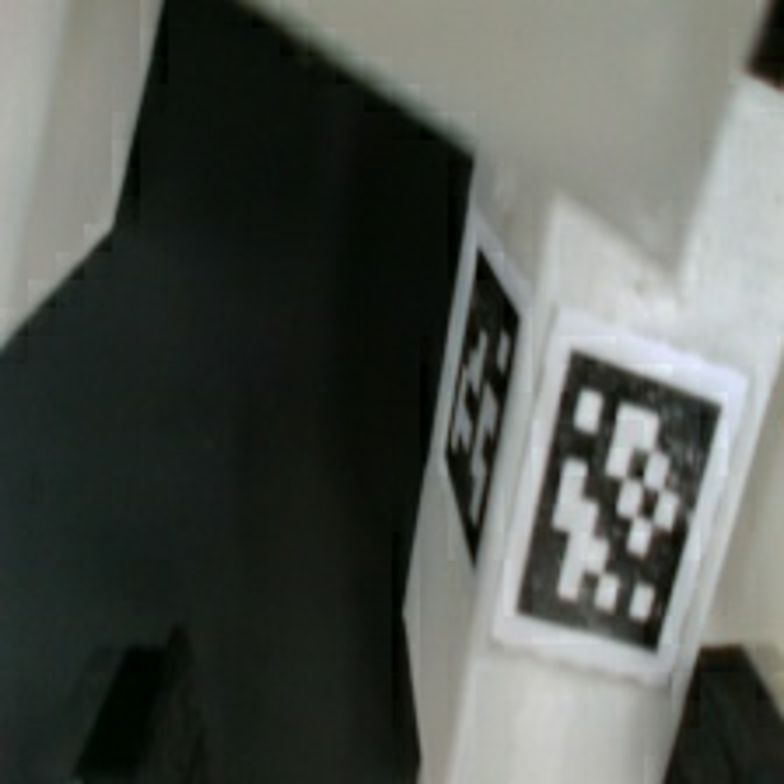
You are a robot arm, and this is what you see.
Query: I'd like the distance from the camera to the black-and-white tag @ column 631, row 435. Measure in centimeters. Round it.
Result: About 7cm.
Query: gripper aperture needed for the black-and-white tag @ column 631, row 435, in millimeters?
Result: About 23mm.
